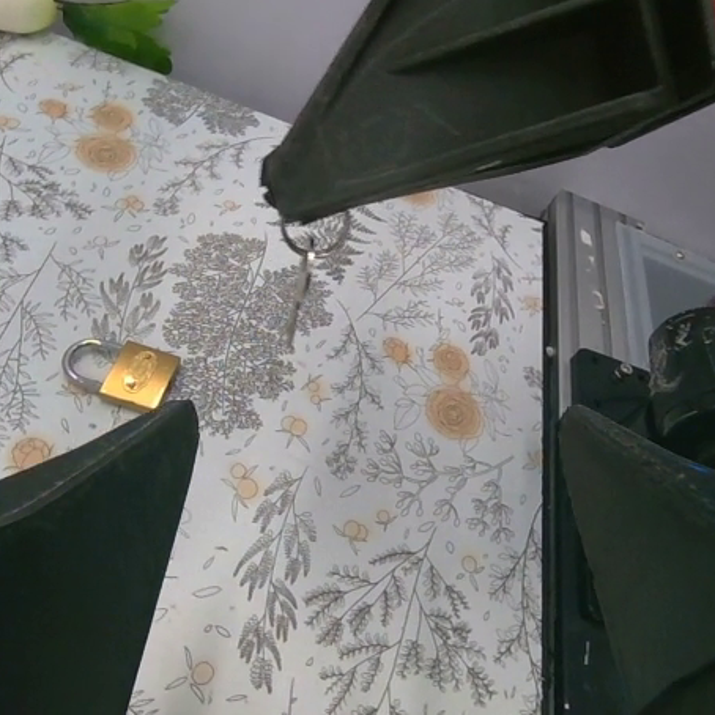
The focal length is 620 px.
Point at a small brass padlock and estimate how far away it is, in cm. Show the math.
Location: (137, 383)
Edges: (64, 354), (169, 386)
Span in pixels = sqrt((169 - 64)**2 + (386 - 354)**2) = 110 px
Actual span ~ 5.9 cm
Distance = focal length * actual span / span in pixels = 620 * 5.9 / 110 = 33.3 cm
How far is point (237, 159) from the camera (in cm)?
47.4
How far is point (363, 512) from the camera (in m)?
0.340
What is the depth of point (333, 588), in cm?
31.2
